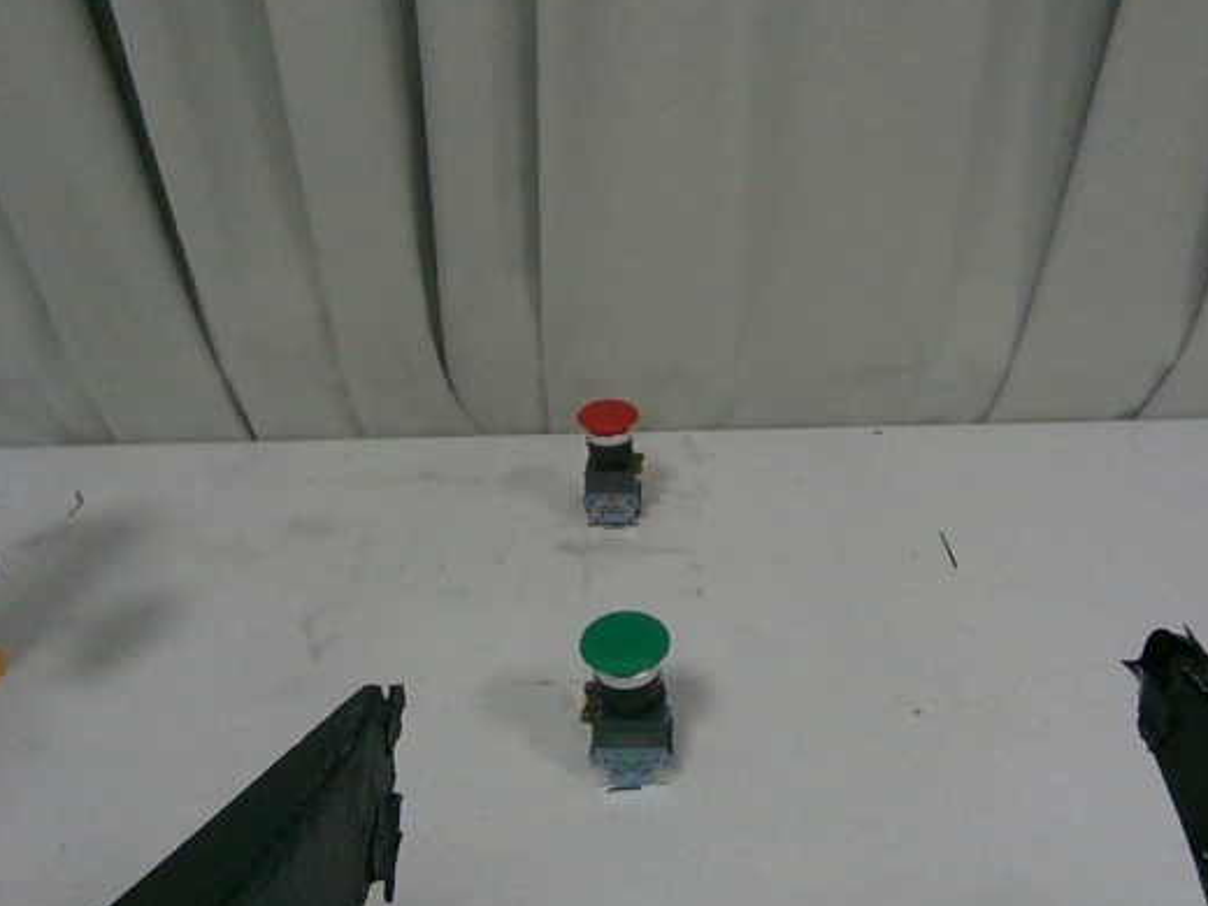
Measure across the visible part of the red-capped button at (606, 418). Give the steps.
Actual size ≈ 3.6 cm
Opposite edges: (579, 418), (637, 418)
Apparent size = 637 - 579 = 58 px
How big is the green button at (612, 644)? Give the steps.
Actual size ≈ 3.7 cm
Opposite edges: (579, 644), (667, 644)
Apparent size = 667 - 579 = 88 px
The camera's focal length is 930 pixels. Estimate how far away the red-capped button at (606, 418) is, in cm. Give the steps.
Depth = focal length · actual size / apparent size = 930 · 3.6 / 58 = 57.7 cm
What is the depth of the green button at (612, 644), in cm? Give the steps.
Depth = focal length · actual size / apparent size = 930 · 3.7 / 88 = 39.1 cm
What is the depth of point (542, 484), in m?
0.643
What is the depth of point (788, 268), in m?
0.617
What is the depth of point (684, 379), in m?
0.672
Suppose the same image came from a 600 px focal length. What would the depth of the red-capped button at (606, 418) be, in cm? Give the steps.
Depth = focal length · actual size / apparent size = 600 · 3.6 / 58 = 37.2 cm
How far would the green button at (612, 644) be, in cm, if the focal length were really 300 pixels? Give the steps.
Depth = focal length · actual size / apparent size = 300 · 3.7 / 88 = 12.6 cm
